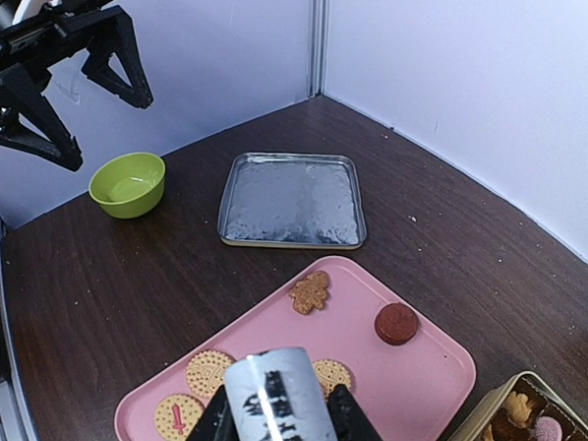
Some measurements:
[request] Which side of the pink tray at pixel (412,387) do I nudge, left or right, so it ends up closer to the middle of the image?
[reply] right
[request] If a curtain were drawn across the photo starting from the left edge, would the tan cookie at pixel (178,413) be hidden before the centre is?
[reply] yes
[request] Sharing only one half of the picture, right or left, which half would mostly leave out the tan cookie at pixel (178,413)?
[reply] right
